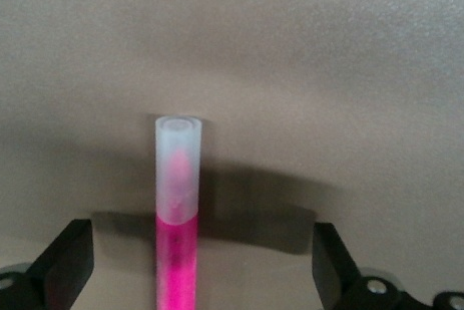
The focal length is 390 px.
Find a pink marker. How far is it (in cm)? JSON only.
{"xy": [176, 131], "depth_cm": 13.2}
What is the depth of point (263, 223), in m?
0.149
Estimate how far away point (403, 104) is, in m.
0.130
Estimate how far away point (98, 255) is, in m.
0.157
